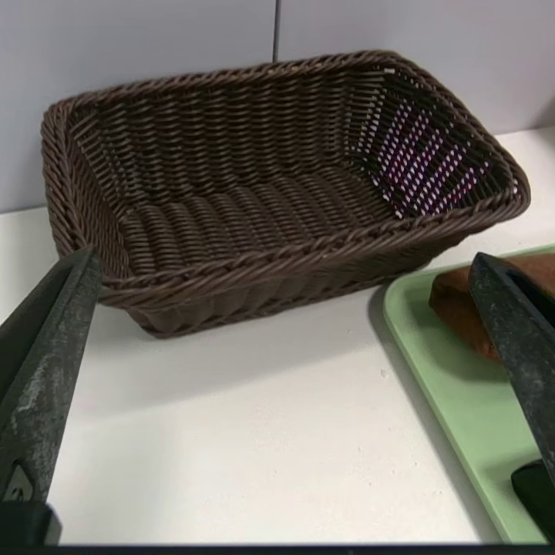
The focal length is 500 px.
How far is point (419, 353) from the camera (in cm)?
34.6
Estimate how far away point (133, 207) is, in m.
0.423
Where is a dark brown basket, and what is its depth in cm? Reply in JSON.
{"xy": [261, 186], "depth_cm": 44.4}
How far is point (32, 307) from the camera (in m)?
0.095
